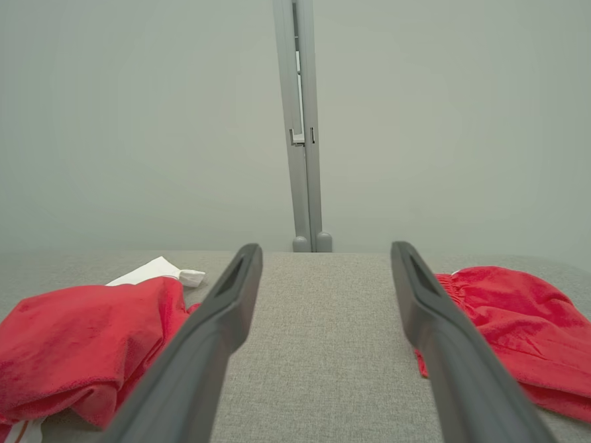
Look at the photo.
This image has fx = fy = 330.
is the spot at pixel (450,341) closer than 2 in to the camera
No
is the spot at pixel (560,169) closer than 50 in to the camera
Yes
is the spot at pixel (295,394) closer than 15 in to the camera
Yes
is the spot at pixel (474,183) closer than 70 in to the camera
Yes
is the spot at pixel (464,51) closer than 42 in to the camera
Yes
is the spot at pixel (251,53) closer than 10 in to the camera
No
